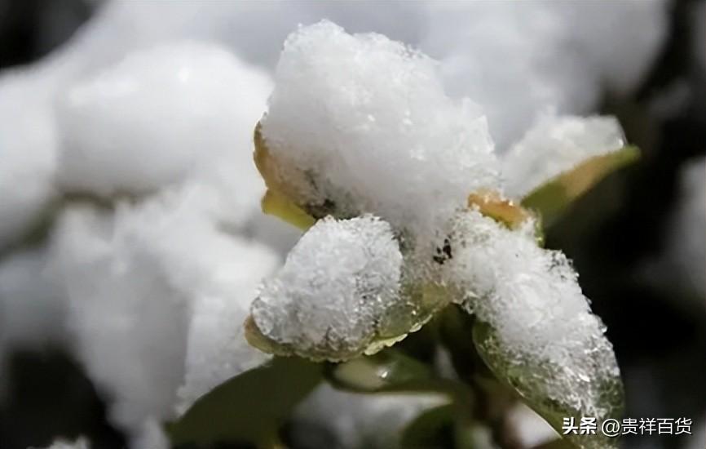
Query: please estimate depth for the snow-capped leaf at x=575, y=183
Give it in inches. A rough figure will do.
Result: 5 in
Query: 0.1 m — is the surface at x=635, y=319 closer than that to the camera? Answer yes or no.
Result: No
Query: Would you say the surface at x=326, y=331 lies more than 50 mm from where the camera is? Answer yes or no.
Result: Yes
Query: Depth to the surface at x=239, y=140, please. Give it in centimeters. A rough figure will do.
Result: 16 cm
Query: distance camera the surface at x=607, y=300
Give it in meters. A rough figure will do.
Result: 0.16 m
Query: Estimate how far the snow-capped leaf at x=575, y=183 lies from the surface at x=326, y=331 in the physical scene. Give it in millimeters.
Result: 33 mm
